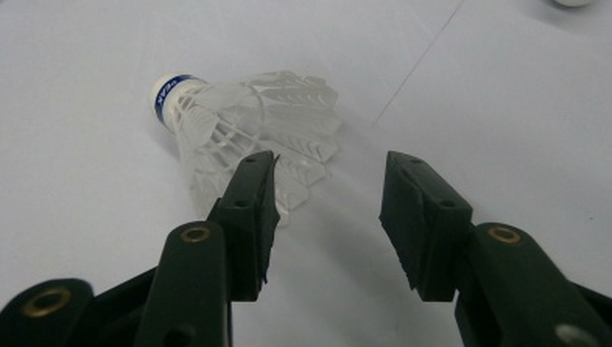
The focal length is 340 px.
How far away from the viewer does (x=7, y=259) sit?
0.488 feet

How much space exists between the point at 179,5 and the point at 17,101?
101 mm

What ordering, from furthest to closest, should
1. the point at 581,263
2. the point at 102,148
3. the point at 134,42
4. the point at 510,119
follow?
the point at 134,42
the point at 102,148
the point at 510,119
the point at 581,263

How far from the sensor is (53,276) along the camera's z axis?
0.143 m

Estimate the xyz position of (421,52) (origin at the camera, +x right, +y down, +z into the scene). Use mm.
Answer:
(54, -57, 157)

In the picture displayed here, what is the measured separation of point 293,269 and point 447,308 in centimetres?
5.7

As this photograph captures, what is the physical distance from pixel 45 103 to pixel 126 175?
7.0 cm

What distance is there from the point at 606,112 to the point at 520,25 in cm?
5.3

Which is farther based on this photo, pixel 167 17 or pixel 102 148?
pixel 167 17

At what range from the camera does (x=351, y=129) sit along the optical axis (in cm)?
14.8

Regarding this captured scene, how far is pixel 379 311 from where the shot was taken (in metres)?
0.123

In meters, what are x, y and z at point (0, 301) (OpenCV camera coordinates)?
(-0.130, 0.054, 0.143)

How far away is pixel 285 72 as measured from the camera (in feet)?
0.522

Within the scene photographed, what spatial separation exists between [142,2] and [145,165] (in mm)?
104

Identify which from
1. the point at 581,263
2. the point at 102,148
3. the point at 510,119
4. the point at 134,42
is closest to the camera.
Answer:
the point at 581,263

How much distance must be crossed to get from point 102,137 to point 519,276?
176mm

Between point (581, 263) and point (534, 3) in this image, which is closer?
point (581, 263)

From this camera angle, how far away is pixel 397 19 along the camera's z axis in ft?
0.541

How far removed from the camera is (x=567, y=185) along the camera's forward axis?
0.129 m

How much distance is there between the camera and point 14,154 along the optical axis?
0.550 ft

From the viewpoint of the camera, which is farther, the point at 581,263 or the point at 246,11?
the point at 246,11

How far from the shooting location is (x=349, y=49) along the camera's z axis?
0.534ft

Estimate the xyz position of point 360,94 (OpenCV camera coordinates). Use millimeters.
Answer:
(25, -36, 153)
